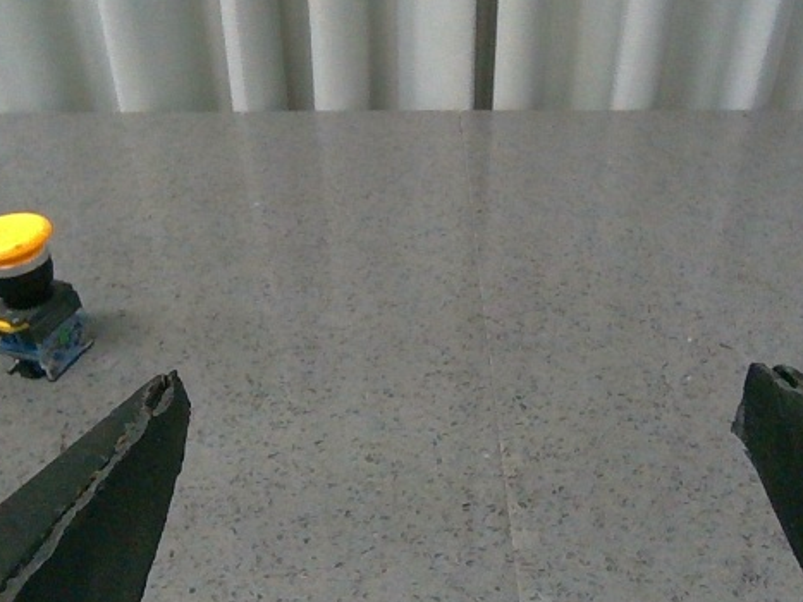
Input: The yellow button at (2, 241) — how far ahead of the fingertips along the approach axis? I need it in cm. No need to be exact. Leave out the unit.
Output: 19
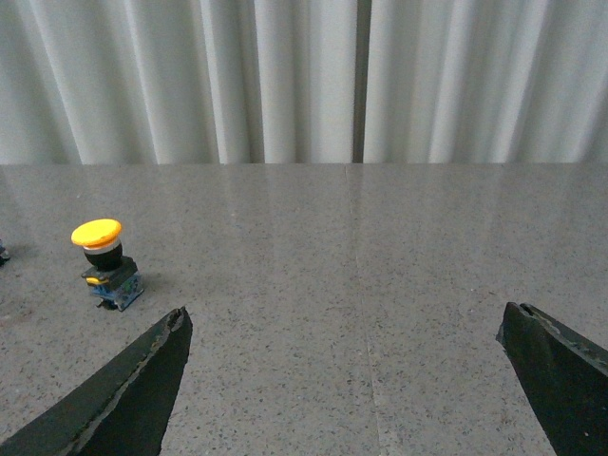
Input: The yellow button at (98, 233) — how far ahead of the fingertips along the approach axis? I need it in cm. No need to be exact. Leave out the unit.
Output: 20
